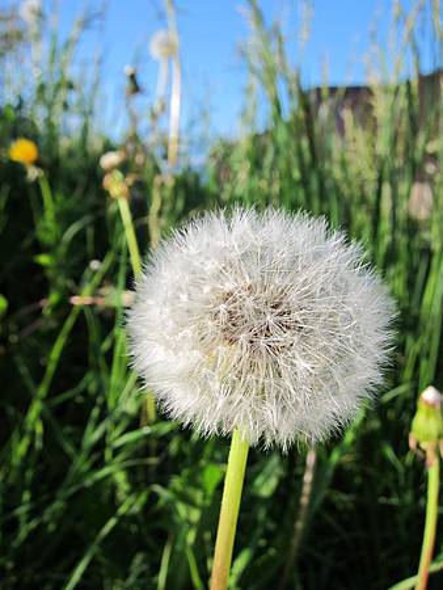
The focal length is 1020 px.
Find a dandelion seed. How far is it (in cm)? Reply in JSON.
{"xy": [260, 327], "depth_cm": 17.0}
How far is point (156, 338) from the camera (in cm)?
17.8
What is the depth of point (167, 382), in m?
0.174
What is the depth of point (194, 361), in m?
0.170
